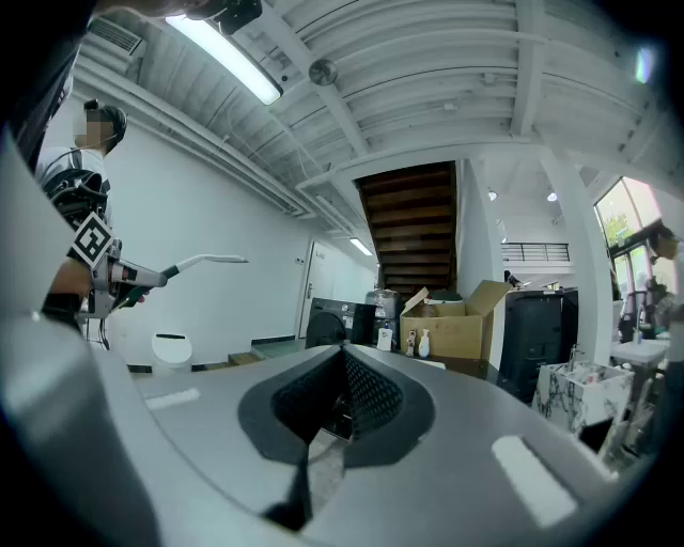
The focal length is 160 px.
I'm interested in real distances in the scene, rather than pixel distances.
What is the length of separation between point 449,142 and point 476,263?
1243 millimetres

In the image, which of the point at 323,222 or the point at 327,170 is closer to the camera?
the point at 327,170

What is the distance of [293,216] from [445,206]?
2458 millimetres

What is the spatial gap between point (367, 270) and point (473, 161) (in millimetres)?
4463

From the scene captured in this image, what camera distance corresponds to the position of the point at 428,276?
276.9 cm

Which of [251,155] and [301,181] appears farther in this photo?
[301,181]

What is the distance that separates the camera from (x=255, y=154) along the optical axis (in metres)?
1.744

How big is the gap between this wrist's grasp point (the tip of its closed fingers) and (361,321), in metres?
1.582

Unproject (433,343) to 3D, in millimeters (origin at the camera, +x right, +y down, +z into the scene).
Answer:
(590, 484, 925)

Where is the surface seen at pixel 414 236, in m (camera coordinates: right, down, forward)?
(1.095, -0.511, 2.357)

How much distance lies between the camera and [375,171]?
5.572ft

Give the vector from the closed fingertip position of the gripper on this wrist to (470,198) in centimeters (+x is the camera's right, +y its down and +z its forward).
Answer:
(140.8, -84.0, 131.4)

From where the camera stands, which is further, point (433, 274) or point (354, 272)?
point (354, 272)

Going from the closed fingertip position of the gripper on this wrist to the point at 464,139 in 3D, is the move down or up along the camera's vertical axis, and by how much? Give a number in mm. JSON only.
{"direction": "up", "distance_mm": 1267}

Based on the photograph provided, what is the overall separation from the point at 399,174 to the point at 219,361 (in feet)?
10.954

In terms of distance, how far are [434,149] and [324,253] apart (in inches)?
111.63

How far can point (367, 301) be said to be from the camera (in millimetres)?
2359

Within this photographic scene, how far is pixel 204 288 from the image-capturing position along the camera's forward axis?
1.590 meters

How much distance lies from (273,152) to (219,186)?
2.750 feet

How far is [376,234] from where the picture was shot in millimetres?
2531

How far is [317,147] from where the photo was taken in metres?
1.692

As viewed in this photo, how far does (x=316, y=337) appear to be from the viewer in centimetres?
160.0

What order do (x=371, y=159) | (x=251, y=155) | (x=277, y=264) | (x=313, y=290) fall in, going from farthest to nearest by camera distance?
1. (x=313, y=290)
2. (x=277, y=264)
3. (x=251, y=155)
4. (x=371, y=159)

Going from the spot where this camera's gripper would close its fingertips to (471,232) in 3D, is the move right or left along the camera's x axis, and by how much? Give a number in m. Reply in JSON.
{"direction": "right", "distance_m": 1.466}

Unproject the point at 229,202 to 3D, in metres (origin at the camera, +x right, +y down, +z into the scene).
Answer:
(-1.540, -0.910, 1.829)

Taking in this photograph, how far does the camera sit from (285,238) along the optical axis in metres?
2.701

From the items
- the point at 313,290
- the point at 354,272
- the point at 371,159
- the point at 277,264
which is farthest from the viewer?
the point at 354,272
